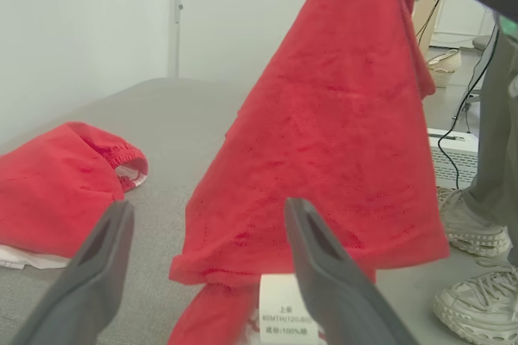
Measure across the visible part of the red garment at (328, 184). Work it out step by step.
Actual span ≈ 12.8 cm
Edge pixels: (230, 127), (447, 253)
Span in the image = √((447 - 230)² + (253 - 127)²) = 251 px
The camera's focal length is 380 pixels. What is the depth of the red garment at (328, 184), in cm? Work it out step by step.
Depth = focal length × actual span / span in the image = 380 × 12.8 / 251 = 19.4 cm
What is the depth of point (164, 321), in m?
0.35
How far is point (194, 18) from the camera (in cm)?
156.6
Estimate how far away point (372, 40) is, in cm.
18.1
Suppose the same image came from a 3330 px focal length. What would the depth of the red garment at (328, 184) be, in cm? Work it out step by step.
Depth = focal length × actual span / span in the image = 3330 × 12.8 / 251 = 169.8 cm
